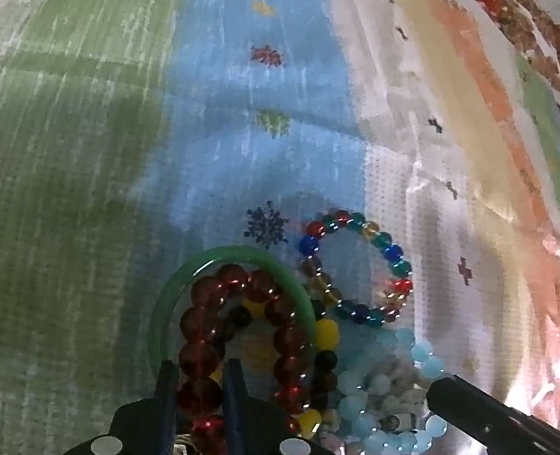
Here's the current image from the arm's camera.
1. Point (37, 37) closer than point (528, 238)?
yep
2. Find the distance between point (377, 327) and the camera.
19.1 cm
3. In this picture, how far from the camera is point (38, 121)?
14.8 cm
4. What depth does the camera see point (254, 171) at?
19.1 cm
